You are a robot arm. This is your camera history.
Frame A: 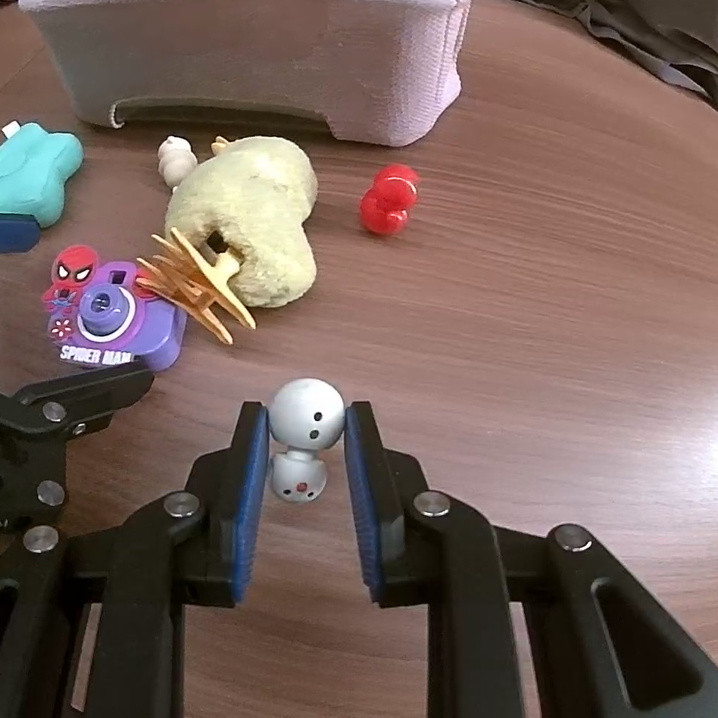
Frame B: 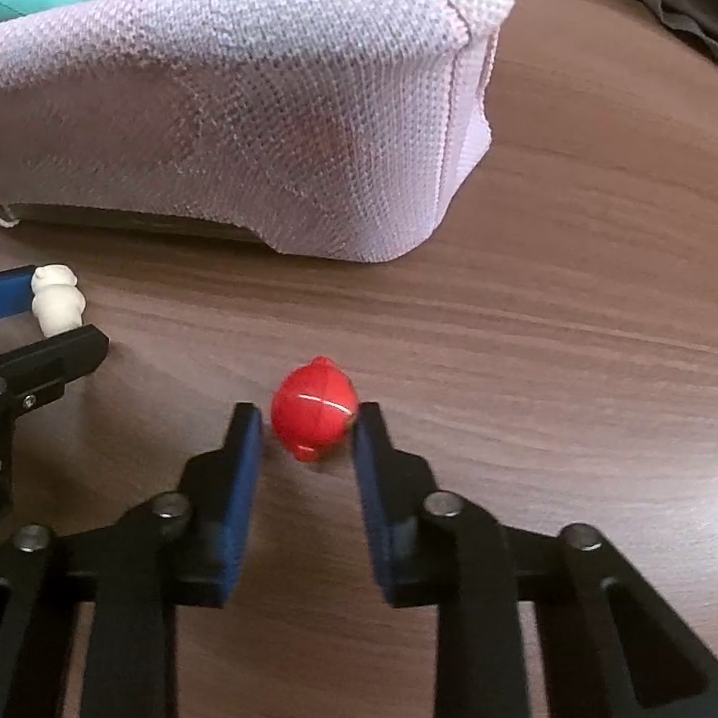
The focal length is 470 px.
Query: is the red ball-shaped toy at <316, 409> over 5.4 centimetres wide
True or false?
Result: False
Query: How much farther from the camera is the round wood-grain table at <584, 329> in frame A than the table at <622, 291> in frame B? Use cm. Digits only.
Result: 3.8
